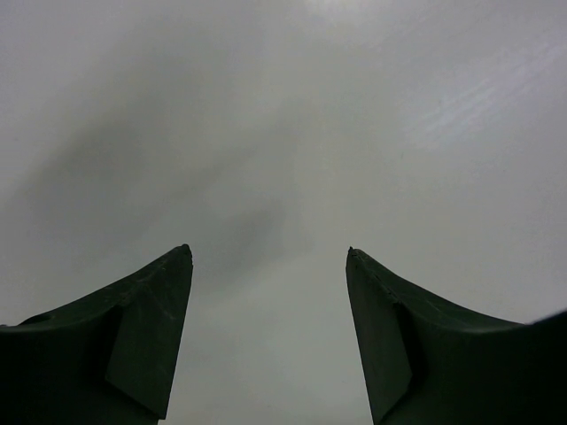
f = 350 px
(1) Please report the distance between the lens and the point at 111,249. In cm, please.
Solution: 23.5 cm.
(2) Is the camera more than 13 cm away from the point at 219,302? Reply YES or NO.
Solution: YES.
(3) distance camera the point at 486,166
In cm, please.
Solution: 22.3 cm.
(4) is the point at 221,314 further away than 10 cm from cam
Reply YES or NO.
Solution: YES.
(5) Give an estimate of the distance between the point at 111,249 and the point at 219,302. In cm, please.
Solution: 8.5 cm.
(6) What is the distance between the point at 81,172 and the point at 221,314, measured point to point (cm)?
Solution: 14.1 cm.
(7) depth of the point at 485,17
In cm, please.
Solution: 18.2 cm.
(8) Depth of the point at 81,172 from the viewer (cm)?
Solution: 20.7 cm.
